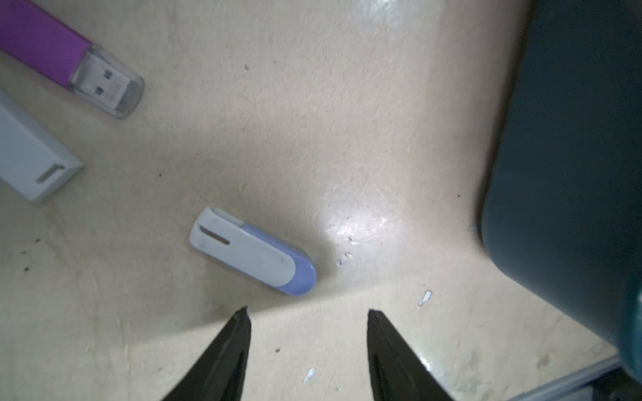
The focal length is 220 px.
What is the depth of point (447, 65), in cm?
10.6
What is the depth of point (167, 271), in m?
0.10
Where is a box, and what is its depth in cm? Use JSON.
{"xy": [572, 156], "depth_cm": 8.5}
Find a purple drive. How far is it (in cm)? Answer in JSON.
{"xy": [69, 58], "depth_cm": 7.3}
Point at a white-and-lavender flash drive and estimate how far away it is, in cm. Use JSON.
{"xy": [252, 251], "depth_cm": 9.9}
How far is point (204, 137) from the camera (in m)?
0.09
